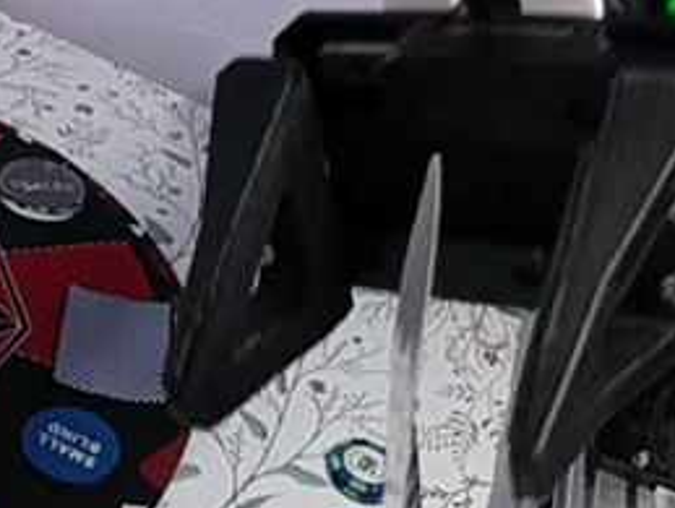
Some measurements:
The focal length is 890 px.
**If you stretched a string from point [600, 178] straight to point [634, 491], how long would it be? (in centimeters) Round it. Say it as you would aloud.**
forty-three centimetres

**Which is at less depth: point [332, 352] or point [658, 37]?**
point [658, 37]

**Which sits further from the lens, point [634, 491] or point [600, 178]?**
point [634, 491]

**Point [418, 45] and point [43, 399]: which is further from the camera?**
point [43, 399]

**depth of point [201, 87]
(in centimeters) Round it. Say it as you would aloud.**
eighty-five centimetres

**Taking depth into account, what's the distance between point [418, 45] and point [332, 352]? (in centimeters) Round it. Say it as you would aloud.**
thirty-nine centimetres

